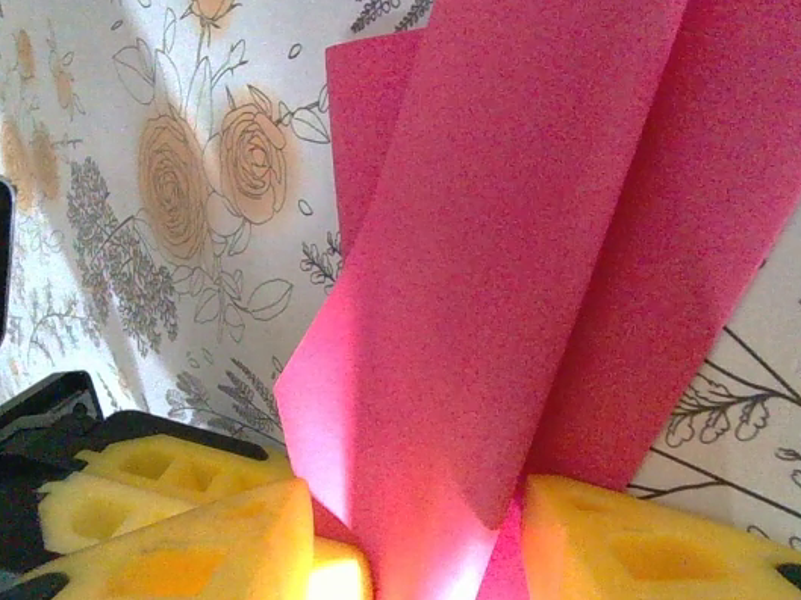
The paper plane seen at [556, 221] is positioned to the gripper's right.
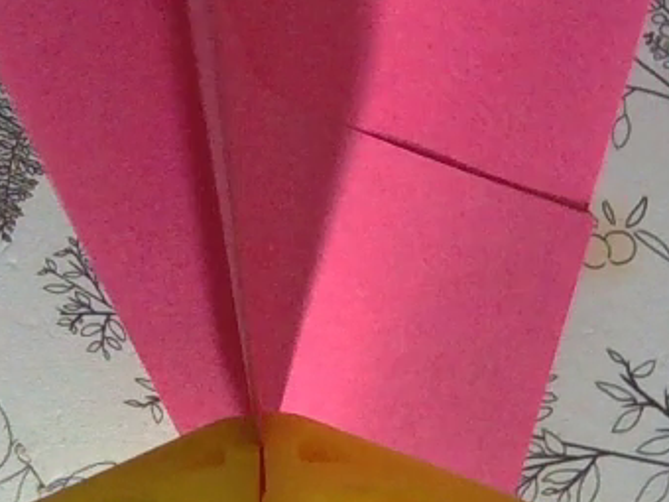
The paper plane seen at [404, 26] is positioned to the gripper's right.
